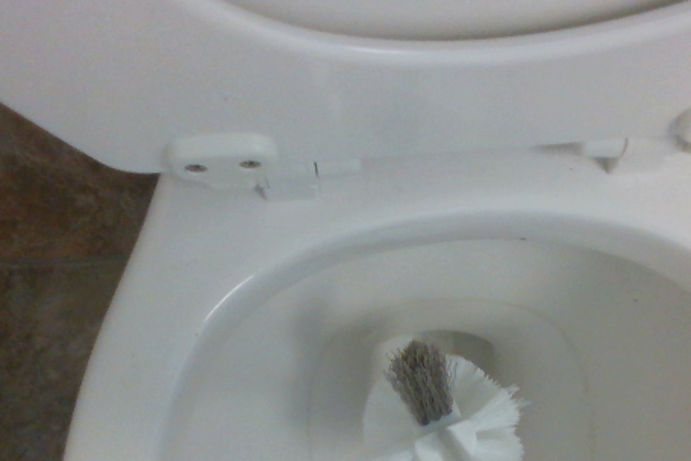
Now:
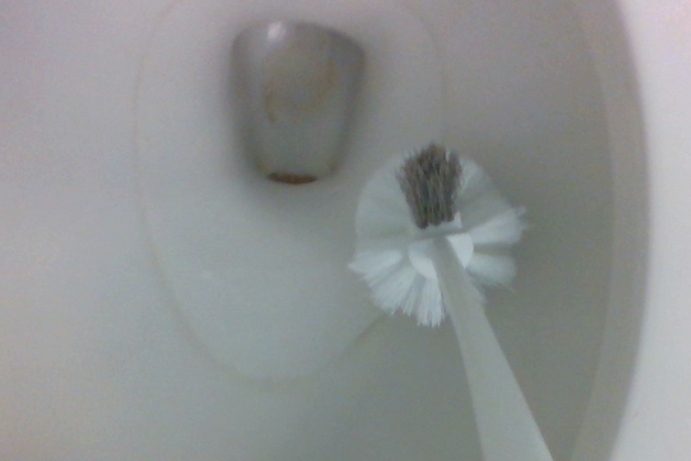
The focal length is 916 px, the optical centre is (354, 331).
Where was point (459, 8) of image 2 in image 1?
[596, 318]
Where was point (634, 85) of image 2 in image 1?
out of view
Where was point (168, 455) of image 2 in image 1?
out of view
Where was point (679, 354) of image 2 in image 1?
out of view
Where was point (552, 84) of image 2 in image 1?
out of view
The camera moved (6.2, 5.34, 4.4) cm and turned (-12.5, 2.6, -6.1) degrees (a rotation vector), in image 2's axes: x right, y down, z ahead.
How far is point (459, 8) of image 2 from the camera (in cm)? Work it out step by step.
In image 1: (596, 318)
Lens distortion: small
With the camera's turn undone = (596, 318) rotated by (12.5, -2.6, 6.1) degrees = (568, 140)
Parallax in y = 140 - 8 = 132 px
Pixels from centre = 140 - 331 = -191 px
Depth = (focal length * move down - pixels from centre * move ahead) / parallax = (916 * 5.34 - (-191) * 4.4) / 132 = (4891.44 - (-840.4)) / 132 = 5731.84 / 132 = 43.4 cm
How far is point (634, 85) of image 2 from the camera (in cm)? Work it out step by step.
In image 1: out of view, so can't triangulate
Depth ~ 33.1 cm
